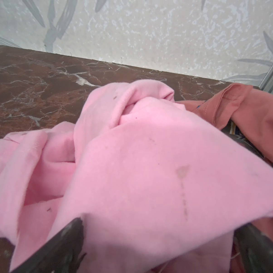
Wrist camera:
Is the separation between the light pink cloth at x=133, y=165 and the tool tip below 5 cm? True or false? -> True.
